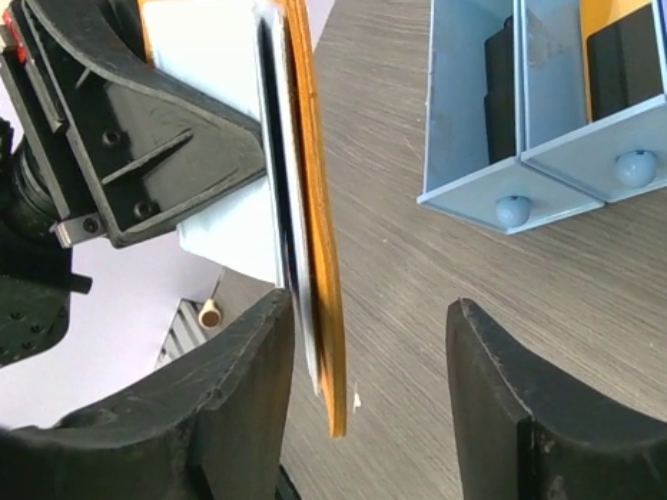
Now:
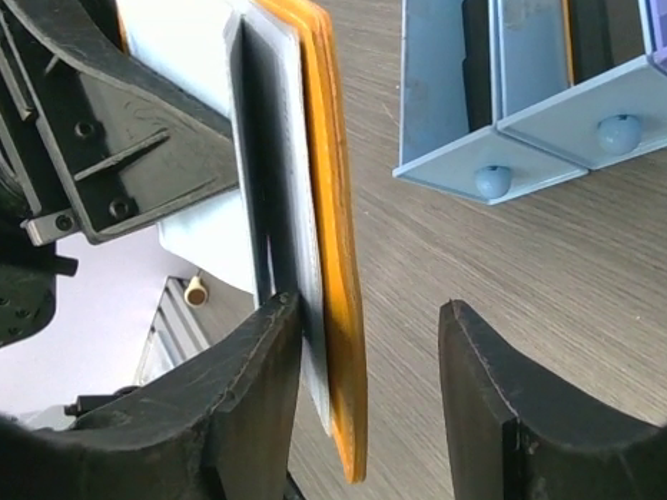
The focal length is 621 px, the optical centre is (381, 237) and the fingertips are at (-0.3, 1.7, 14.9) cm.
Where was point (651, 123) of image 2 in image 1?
out of view
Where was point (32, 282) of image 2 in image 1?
[47, 299]
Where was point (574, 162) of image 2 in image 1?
[592, 195]
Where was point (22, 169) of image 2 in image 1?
[51, 176]
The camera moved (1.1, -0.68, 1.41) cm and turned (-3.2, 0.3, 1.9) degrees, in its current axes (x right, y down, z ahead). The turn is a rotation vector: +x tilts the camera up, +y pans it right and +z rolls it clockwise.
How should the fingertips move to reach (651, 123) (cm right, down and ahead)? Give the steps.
Match in image 1: out of view, so can't triangulate
Depth by eye ≈ 27.8 cm
Right of the camera = (x - centre x) × depth / focal length = (651 - 381) × 27.8 / 621 = 12.1 cm
Down from the camera = (y - centre y) × depth / focal length = (123 - 237) × 27.8 / 621 = -5.1 cm
From the fingertips = (right, down, depth) - fingertips = (12.1, -5.1, 27.8) - (-0.3, 1.7, 14.9) = (12.4, -6.8, 12.9) cm
Between the fingers? no
